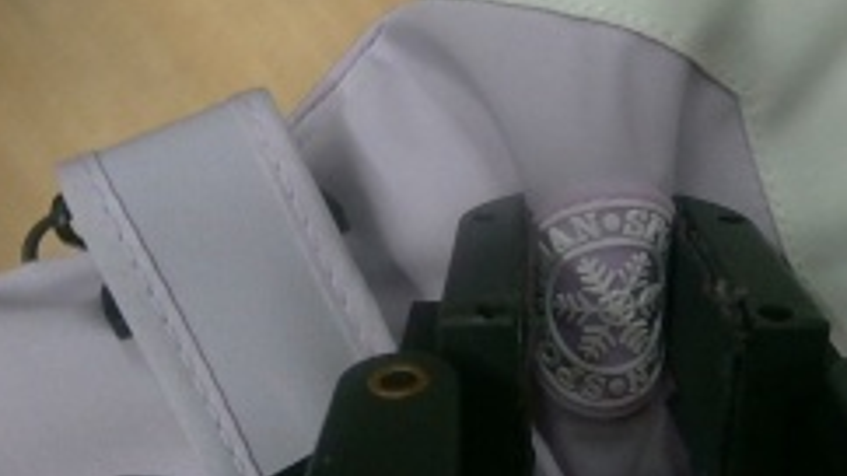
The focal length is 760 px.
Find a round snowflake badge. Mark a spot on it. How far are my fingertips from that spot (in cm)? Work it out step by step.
Where the fingertips would meet: at (584, 274), depth: about 11.2 cm
Round snowflake badge: at (603, 239), depth: about 9.9 cm
Ahead = object depth - fingertip depth = 9.9 - 11.2 = -1.3 cm
Right of the fingertips: about 0.2 cm
Down from the fingertips: about -0.5 cm
Straight-line distance = sqrt(ahead^2 + right^2 + down^2) = sqrt((-1.3)^2 + 0.2^2 + (-0.5)^2) = 1.4 cm
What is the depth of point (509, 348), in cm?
7.5
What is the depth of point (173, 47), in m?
0.179
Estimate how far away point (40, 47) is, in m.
0.181
